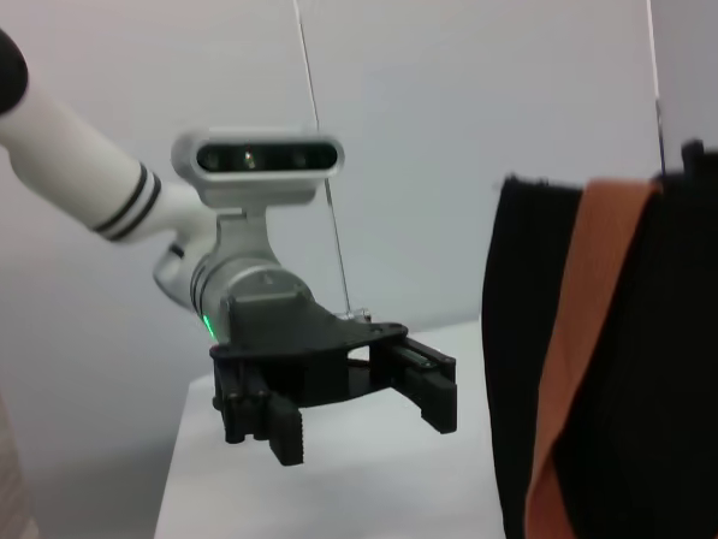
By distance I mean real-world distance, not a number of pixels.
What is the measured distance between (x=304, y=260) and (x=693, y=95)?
1.560ft

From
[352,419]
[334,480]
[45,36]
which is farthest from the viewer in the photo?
[45,36]

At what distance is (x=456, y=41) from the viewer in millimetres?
834

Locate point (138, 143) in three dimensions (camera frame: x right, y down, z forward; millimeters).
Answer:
(-239, -137, 803)

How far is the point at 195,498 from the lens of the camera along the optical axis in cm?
52.8

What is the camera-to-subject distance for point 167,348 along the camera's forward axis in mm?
852

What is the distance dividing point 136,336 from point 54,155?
1.388 ft

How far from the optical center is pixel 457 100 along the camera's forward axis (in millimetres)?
845

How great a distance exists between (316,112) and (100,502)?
0.52 m

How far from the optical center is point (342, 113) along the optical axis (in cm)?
82.8

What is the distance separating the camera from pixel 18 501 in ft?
5.96

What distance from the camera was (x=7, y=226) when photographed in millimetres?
806

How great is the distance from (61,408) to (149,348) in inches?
4.72

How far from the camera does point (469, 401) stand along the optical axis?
0.63 m

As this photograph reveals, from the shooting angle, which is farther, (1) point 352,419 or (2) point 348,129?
(2) point 348,129

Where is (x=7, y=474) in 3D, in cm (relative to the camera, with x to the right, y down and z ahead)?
(-94.5, 55.3, 199.2)

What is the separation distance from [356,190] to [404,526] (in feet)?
1.54

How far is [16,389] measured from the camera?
837 mm

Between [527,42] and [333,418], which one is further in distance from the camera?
[527,42]

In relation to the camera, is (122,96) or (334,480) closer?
(334,480)

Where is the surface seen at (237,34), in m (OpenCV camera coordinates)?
(-0.131, -0.255, 0.799)

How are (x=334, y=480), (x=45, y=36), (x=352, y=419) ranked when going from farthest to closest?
1. (x=45, y=36)
2. (x=352, y=419)
3. (x=334, y=480)

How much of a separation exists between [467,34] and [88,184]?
1.693 ft
